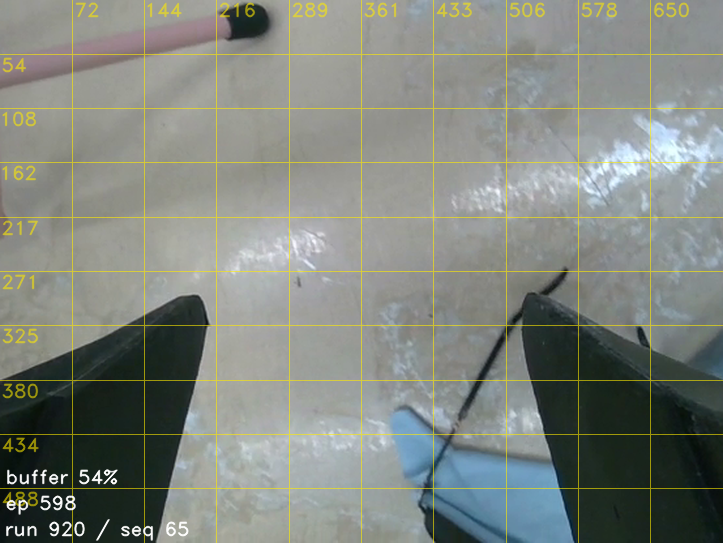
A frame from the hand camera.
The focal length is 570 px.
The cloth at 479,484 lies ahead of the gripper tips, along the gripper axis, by 3 centimeters.
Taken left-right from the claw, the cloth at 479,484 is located 6 centimeters right.
